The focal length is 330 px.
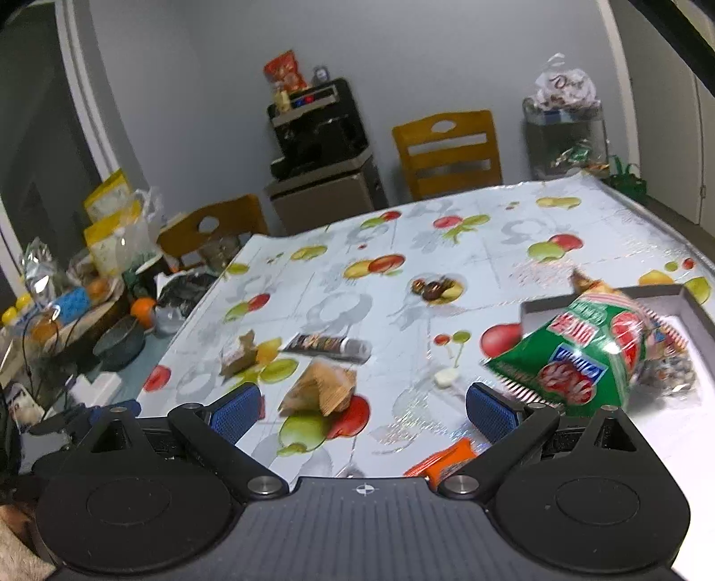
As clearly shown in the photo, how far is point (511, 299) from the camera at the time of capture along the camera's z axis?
359mm

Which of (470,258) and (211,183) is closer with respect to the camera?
(470,258)

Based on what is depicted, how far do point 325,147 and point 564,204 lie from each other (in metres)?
1.093

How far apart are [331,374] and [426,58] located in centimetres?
145.9

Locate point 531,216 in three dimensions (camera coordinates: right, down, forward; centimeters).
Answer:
(28.7, -15.6, 51.2)

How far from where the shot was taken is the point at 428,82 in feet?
3.963

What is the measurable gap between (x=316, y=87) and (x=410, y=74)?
424 millimetres

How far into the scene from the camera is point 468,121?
1162mm

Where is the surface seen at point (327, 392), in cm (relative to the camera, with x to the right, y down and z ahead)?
(-3.2, 7.3, 27.6)

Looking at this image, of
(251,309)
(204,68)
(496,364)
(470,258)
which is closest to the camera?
(496,364)

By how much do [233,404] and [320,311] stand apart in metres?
0.367

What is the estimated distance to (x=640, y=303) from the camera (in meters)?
0.247

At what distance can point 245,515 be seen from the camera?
45 millimetres

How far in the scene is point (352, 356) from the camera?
35.4cm

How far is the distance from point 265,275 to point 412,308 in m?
0.368

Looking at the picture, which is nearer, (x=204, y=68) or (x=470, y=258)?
(x=470, y=258)

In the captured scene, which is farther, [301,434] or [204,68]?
[204,68]

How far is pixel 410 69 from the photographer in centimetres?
118.9

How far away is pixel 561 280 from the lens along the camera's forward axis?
35.2cm

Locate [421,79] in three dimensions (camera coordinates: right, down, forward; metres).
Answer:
(0.248, -1.001, 1.208)

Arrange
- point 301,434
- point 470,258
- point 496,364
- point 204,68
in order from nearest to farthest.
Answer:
point 496,364 < point 301,434 < point 470,258 < point 204,68

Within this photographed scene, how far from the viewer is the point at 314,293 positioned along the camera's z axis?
1.714 feet

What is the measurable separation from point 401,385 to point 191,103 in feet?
5.523
